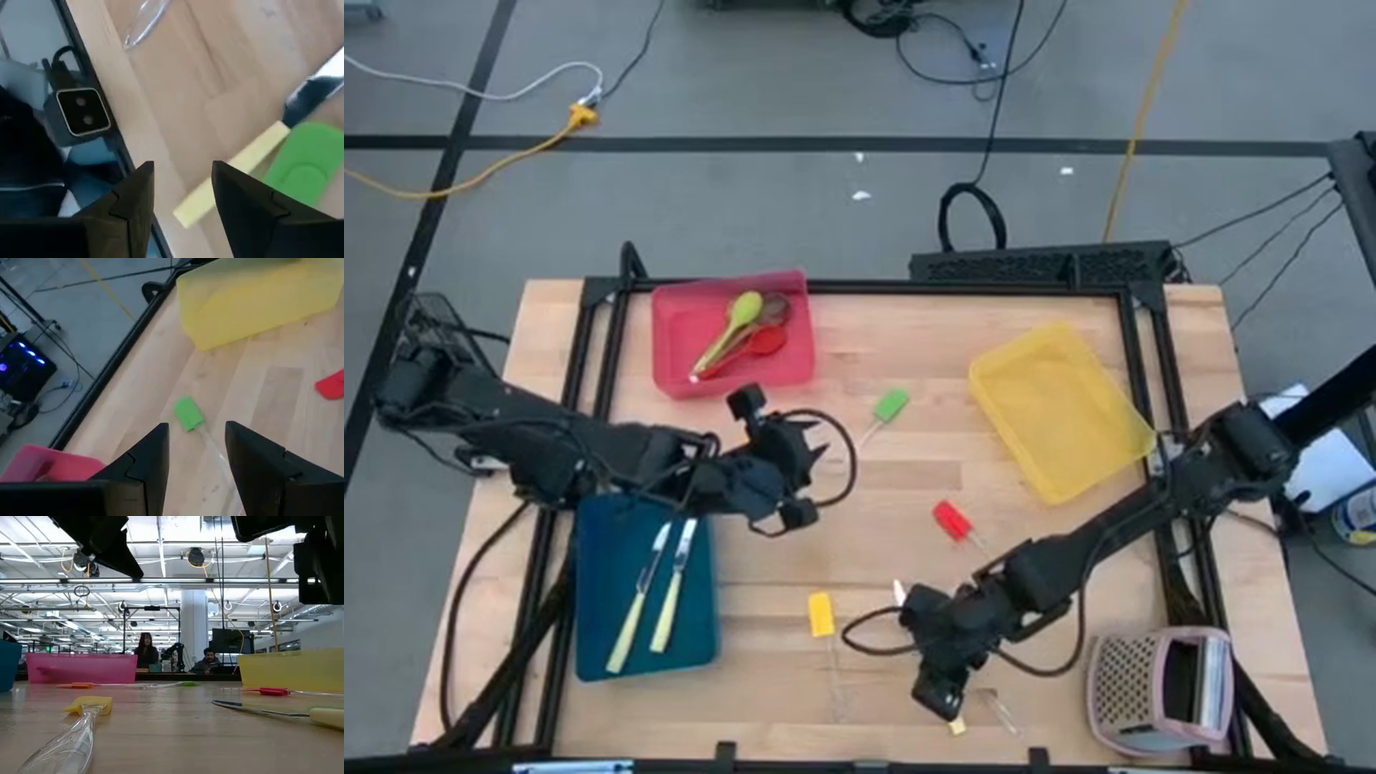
The Euclidean distance from the gripper fingertips to the cream-handled knife @ 253,155 is 69 mm.
